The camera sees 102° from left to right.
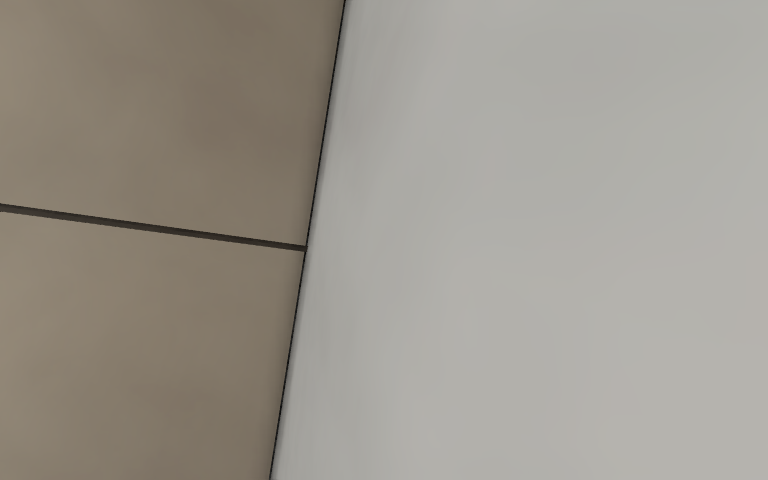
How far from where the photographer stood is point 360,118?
31.2cm

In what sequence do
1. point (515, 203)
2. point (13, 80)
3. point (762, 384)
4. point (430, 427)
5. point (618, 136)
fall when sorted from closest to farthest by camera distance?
point (762, 384), point (618, 136), point (515, 203), point (430, 427), point (13, 80)

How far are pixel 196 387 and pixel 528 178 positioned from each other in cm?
64.2

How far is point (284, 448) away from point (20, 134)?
607 millimetres

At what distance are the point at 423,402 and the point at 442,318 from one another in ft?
0.113

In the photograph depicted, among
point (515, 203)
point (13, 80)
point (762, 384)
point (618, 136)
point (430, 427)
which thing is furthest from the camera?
point (13, 80)

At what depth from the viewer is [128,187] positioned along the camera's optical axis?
495 millimetres

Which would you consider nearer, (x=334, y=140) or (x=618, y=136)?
(x=618, y=136)

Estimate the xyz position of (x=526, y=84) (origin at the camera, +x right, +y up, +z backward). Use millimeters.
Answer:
(42, 46, -92)

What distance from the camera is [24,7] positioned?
446 mm

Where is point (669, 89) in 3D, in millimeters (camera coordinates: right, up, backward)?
(52, 27, -57)

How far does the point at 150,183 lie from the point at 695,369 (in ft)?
2.084

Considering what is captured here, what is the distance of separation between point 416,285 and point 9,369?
67.0 centimetres

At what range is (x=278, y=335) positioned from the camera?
0.579 m

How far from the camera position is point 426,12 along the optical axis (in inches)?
7.10

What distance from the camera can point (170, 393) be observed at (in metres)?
0.525

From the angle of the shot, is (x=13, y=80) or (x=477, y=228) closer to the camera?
(x=477, y=228)

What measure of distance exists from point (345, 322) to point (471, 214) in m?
0.170

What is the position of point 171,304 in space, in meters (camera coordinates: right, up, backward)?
(-0.357, -0.108, -0.521)

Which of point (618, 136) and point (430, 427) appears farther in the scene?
point (430, 427)

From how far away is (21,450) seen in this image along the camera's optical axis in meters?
0.464

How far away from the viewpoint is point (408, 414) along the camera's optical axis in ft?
0.425

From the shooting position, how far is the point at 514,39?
0.101 metres
